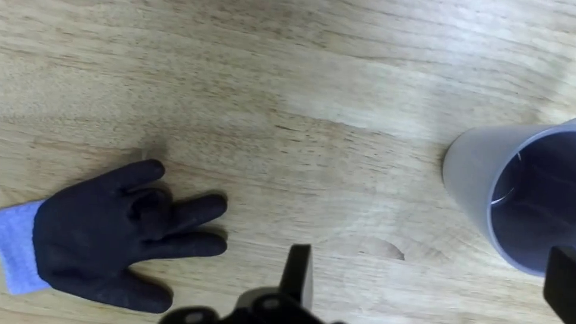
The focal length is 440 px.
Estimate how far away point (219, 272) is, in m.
0.371
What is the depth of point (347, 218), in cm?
36.4
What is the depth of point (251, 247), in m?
0.367
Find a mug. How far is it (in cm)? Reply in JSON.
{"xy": [541, 181], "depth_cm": 32.2}
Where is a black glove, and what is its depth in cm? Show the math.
Pixel: (108, 226)
Edges: (38, 211), (223, 252)
Apparent span = sqrt((223 - 38)^2 + (252 - 211)^2) = 189 px
Real span: about 14.5 cm
Depth = focal length * real span / apparent span = 440 * 14.5 / 189 = 33.8 cm
